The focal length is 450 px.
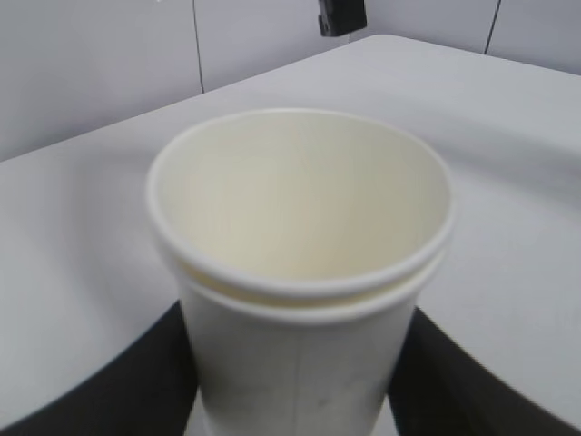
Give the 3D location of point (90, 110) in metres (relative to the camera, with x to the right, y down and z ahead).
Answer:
(-0.199, -0.092, 0.447)

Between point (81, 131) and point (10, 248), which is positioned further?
point (81, 131)

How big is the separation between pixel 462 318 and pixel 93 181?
0.284 metres

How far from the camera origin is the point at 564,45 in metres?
0.589

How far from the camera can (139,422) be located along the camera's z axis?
0.073m

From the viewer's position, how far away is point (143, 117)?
46.0cm

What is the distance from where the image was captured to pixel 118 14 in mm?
430

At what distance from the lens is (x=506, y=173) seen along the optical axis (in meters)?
0.374

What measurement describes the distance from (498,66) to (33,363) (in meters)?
0.639

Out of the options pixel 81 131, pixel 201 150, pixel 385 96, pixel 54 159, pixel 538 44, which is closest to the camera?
pixel 201 150

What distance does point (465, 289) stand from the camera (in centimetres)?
26.2

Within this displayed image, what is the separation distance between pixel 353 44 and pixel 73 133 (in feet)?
1.488

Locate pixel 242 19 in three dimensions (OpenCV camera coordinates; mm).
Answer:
(-58, -225, 550)

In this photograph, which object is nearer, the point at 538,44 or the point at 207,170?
the point at 207,170

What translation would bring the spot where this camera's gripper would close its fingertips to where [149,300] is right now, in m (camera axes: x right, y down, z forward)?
(-0.081, 0.022, 0.130)

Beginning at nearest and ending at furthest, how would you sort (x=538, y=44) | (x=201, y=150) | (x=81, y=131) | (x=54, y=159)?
(x=201, y=150)
(x=54, y=159)
(x=81, y=131)
(x=538, y=44)

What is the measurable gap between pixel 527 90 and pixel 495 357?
0.426m

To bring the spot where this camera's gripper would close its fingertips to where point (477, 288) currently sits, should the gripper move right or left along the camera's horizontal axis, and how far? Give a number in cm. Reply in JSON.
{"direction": "right", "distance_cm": 10.7}

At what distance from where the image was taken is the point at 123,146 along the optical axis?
1.326 feet

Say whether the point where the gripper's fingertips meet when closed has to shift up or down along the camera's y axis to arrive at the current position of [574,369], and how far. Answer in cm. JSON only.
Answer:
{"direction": "down", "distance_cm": 4.8}

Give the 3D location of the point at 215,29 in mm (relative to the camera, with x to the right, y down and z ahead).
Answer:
(-88, -204, 526)

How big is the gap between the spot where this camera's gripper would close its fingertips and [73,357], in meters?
0.151

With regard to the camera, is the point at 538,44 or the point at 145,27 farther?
the point at 538,44

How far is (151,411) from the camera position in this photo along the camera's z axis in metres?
0.080

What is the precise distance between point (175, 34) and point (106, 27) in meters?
0.081

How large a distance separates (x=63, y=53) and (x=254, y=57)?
25.2 cm

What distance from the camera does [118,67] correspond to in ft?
1.480
